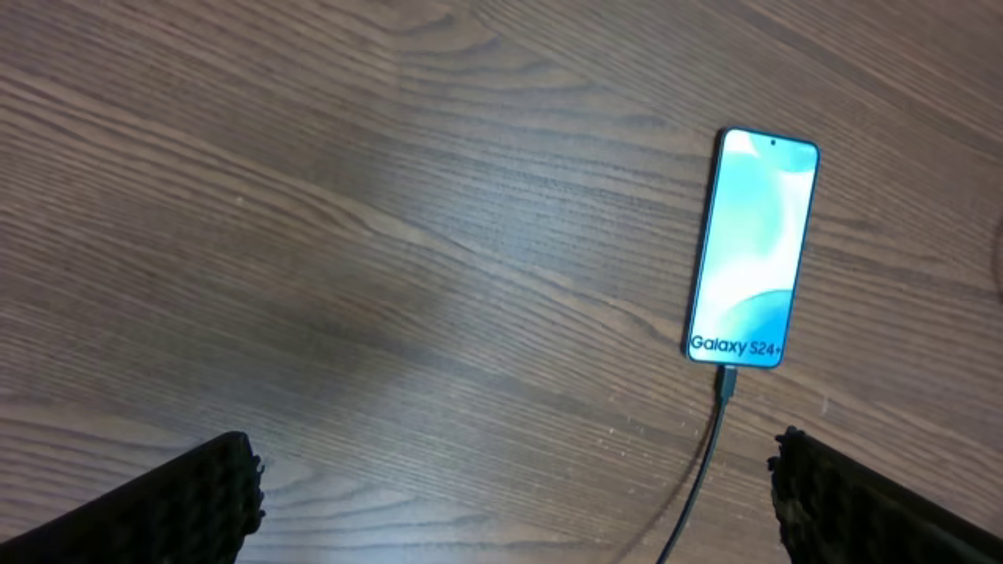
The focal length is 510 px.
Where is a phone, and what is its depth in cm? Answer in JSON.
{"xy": [768, 163], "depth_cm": 33.7}
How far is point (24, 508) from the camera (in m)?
0.281
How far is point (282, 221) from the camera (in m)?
0.290
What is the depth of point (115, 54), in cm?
26.5
